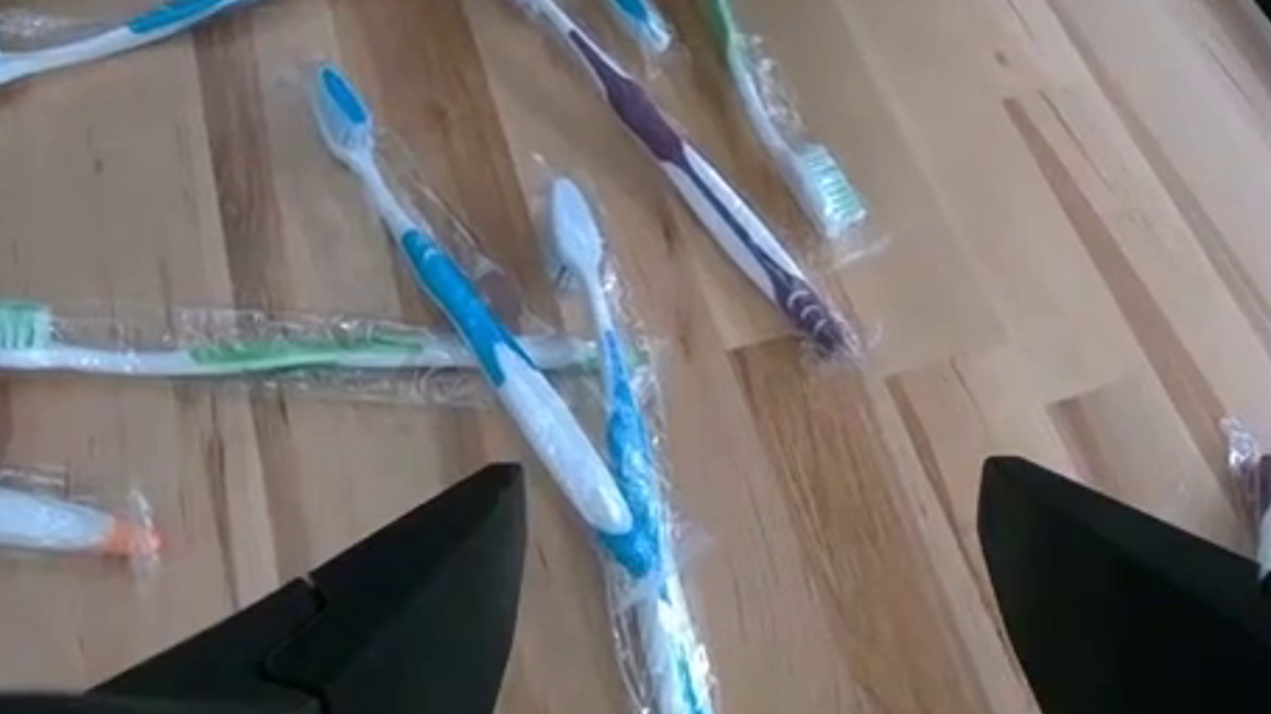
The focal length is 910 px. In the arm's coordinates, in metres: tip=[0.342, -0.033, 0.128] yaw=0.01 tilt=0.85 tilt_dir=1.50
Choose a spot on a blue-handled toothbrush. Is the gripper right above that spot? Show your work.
Blue-handled toothbrush: at (575, 242)
Spot straight below the gripper: (679, 658)
Offset right in the image ≈ -0.032 m
Offset up in the image ≈ 0.116 m
Image right, in the arm's axes = (cos(yaw), sin(yaw)) = (cos(0.01), sin(0.01)) = (1.000, 0.010)
Image up, in the arm's axes = (-sin(yaw), cos(yaw)) = (-0.010, 1.000)
Move = offset right × image right + offset up × image up = -0.032 × (1.000, 0.010) + 0.116 × (-0.010, 1.000) = (-0.033, 0.116) m
Goal = tip + move = (0.342, -0.033) + (-0.033, 0.116) = (0.309, 0.083) m
Length of the move = √((-0.033)² + 0.116²) = 0.121 m
Lined up (within 0.02 m)? 0.121 ≥ 0.02, so no
